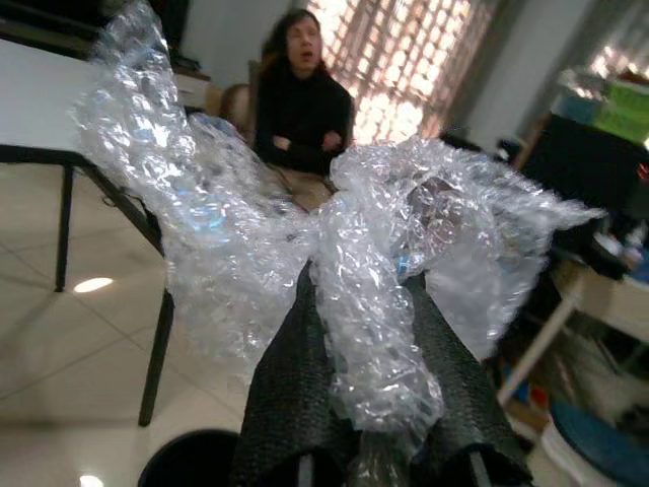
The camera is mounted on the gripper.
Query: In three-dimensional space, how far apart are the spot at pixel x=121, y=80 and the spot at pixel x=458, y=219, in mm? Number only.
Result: 96
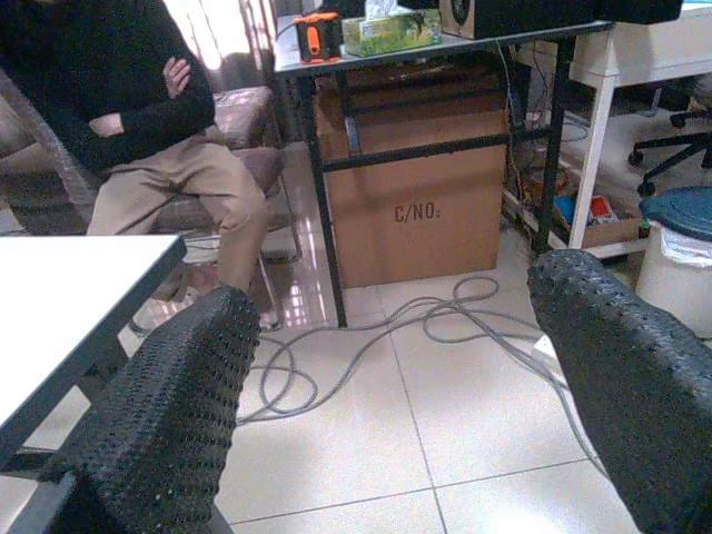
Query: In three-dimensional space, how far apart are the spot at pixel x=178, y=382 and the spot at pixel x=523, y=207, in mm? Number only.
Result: 1552
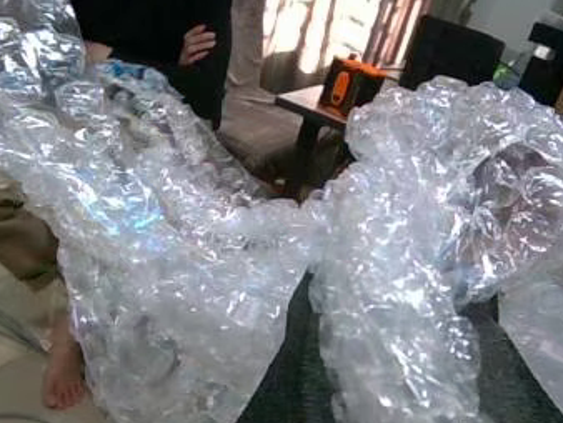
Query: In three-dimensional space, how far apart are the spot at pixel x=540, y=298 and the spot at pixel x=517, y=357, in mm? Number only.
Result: 34
